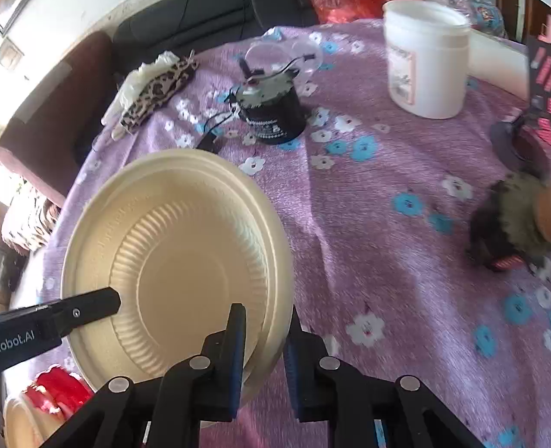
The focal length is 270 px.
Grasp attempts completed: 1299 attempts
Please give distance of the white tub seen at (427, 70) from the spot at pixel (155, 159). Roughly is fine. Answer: 23 cm
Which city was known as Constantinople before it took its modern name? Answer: Istanbul was formerly known as Constantinople.
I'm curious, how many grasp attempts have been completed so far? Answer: So far, 1299 grasp attempts have been completed.
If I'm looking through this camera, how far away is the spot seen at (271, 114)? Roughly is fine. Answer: 23 cm
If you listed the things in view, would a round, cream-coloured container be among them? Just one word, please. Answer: Yes
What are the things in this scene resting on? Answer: A purple flowered tablecloth
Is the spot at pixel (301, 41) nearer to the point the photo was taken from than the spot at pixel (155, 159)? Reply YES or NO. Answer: NO
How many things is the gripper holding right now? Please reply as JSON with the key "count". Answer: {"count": 1}
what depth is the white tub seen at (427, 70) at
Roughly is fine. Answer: 17 cm
